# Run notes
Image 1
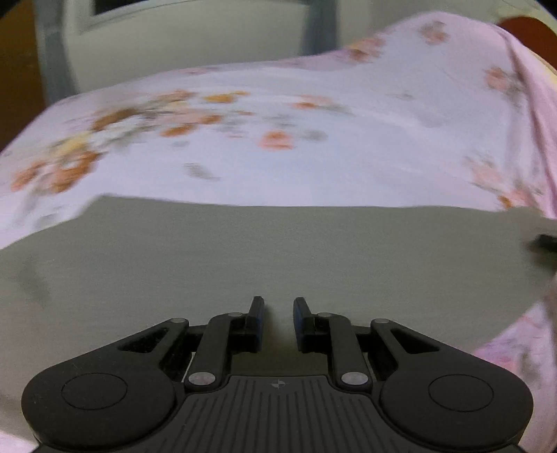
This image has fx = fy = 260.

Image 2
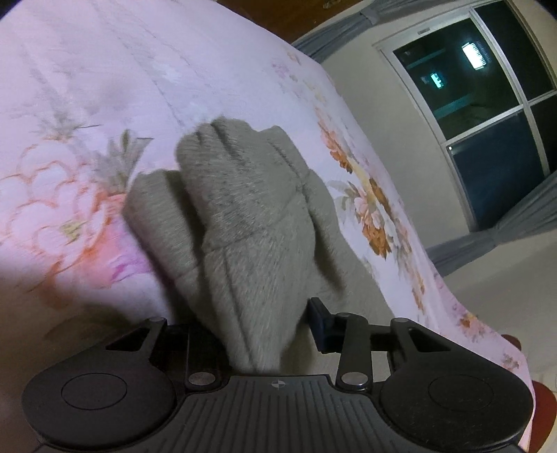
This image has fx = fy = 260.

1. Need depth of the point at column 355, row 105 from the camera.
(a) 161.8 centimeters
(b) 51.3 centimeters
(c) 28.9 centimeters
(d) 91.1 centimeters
(a) 161.8 centimeters
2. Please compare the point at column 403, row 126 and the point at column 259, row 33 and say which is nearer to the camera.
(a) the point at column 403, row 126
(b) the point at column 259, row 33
(b) the point at column 259, row 33
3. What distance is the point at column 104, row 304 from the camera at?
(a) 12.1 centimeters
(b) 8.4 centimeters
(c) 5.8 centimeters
(b) 8.4 centimeters
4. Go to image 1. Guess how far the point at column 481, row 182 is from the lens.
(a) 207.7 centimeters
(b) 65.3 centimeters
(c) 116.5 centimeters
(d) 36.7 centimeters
(d) 36.7 centimeters
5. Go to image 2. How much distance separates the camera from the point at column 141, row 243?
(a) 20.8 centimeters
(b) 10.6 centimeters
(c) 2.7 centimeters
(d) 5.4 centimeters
(b) 10.6 centimeters
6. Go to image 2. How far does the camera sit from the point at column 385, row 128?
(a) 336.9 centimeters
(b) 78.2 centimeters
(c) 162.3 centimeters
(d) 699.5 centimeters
(c) 162.3 centimeters
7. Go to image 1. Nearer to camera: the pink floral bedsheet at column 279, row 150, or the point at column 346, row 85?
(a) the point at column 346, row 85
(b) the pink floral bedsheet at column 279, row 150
(b) the pink floral bedsheet at column 279, row 150
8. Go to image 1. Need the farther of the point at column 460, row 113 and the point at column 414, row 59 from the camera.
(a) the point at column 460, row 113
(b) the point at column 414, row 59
(b) the point at column 414, row 59
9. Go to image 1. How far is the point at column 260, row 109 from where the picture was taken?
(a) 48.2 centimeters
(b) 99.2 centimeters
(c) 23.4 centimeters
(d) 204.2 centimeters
(a) 48.2 centimeters
